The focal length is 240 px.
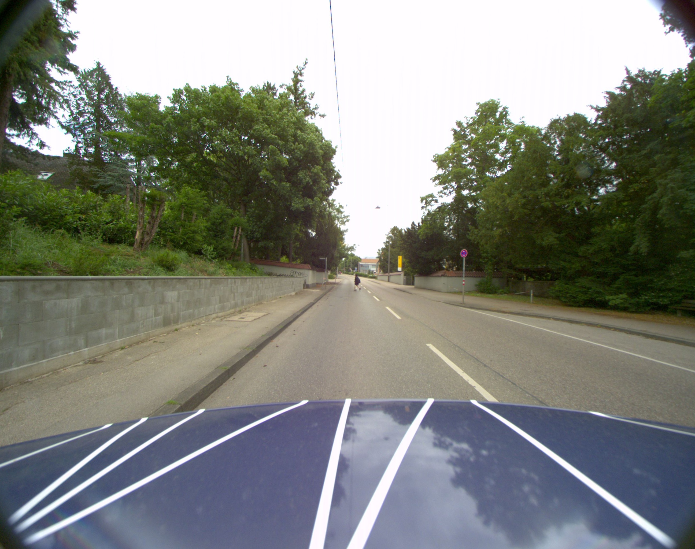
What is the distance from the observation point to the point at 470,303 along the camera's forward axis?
574 inches

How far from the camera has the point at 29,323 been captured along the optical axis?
9.79 ft

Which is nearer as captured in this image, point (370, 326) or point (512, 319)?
point (370, 326)

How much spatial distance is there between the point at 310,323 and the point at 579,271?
44.6 ft

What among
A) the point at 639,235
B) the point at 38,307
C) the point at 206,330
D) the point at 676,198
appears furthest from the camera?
the point at 639,235

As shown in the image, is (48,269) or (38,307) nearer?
(38,307)

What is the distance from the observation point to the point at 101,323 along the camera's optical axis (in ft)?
12.7

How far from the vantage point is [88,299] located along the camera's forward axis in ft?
11.9

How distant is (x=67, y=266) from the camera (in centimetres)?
513

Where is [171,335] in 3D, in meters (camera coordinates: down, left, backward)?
(1.28, 3.92, -5.39)

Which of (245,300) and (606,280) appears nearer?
(245,300)

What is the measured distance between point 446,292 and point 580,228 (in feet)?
35.5

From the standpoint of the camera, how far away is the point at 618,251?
10.9 m

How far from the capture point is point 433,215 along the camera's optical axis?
74.8 feet

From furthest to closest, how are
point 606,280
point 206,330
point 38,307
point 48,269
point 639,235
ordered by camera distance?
point 606,280, point 639,235, point 206,330, point 48,269, point 38,307

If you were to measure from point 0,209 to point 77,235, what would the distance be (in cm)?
224

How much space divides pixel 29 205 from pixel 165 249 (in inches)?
126

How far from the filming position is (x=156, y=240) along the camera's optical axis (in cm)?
901

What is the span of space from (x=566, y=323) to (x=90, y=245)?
15393mm

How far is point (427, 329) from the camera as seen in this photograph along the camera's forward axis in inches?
277

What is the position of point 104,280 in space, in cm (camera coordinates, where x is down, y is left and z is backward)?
(7, 524, -525)

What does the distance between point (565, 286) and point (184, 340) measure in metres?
16.7

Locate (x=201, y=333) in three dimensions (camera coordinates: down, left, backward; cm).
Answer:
(138, 360, -596)
